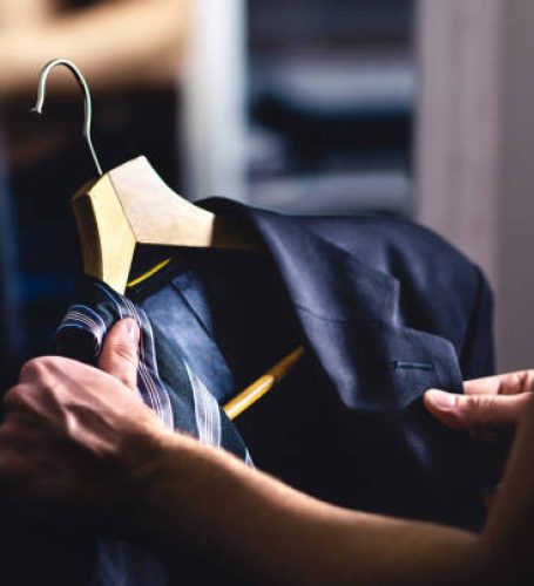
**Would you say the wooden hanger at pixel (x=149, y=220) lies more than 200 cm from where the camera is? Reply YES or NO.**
NO

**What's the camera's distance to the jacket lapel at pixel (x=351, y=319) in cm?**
112.2 cm

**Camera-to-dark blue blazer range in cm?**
110.7 cm

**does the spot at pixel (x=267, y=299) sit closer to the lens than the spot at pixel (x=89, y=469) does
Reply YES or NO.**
NO

